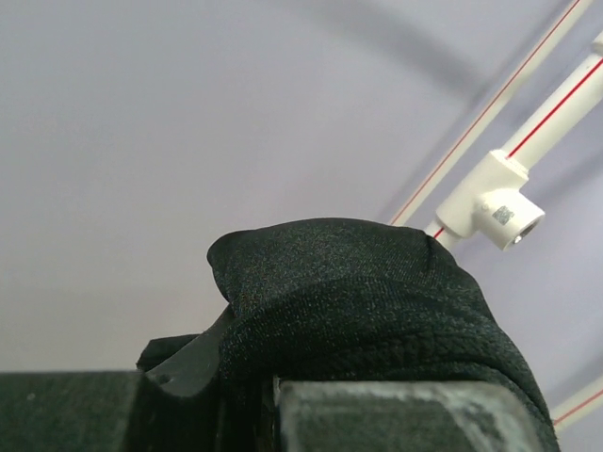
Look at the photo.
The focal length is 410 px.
the spot at (29,364) camera distance (inches) = 20.2
the spot at (252,124) camera depth (inches) = 18.3
depth at the spot at (148,237) (inches) = 19.3
the spot at (236,75) depth value (inches) = 16.1
closer to viewer the spot at (11,286) vs the spot at (420,279) = spot at (420,279)
the spot at (11,286) / the spot at (88,247) distance (inches) = 3.5
the spot at (148,237) distance from the spot at (236,75) (inches) = 8.7
lens-to-spot at (88,247) distance (inches) = 17.5
